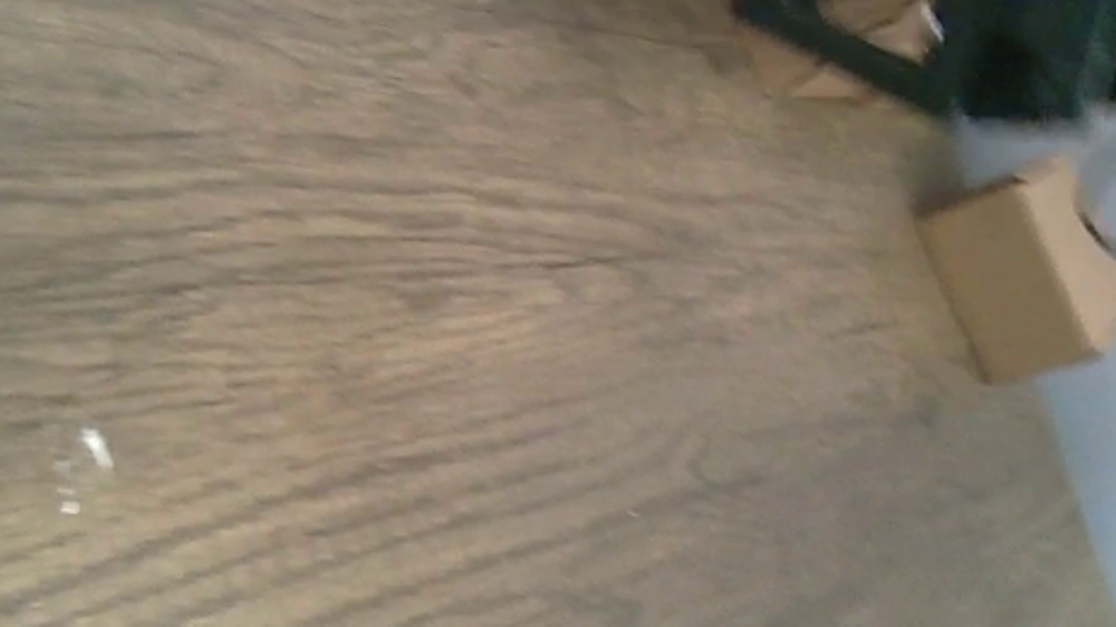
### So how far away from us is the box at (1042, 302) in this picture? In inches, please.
21.2 in.

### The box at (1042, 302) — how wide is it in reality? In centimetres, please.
9.3 cm.

